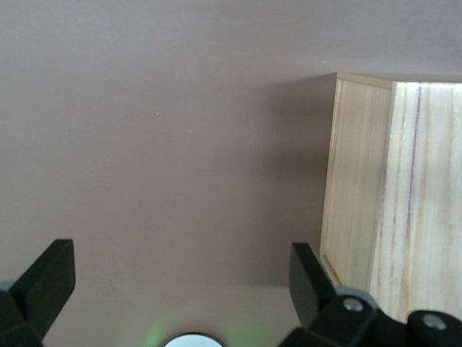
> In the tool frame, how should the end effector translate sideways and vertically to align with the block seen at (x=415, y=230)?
27.2 centimetres to the right, 9.5 centimetres down
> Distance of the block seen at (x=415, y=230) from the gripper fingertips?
approximately 40.6 centimetres
